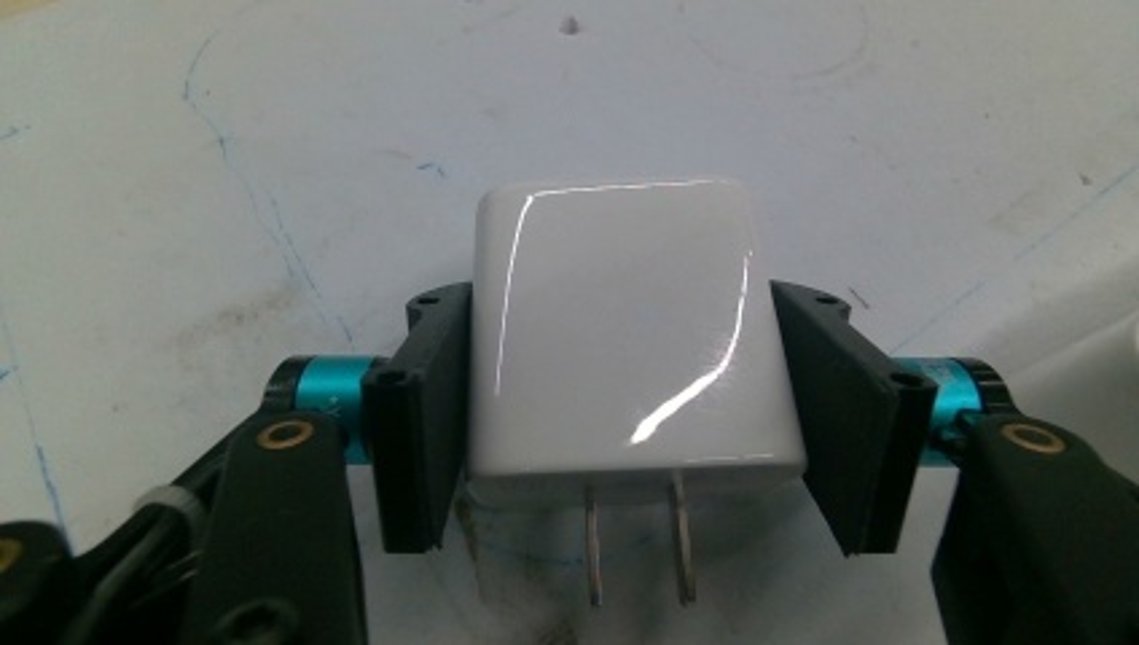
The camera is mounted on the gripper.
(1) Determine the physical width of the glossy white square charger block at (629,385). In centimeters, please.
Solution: 4.3 centimeters
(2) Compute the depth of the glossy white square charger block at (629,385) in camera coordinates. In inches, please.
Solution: 3.1 inches
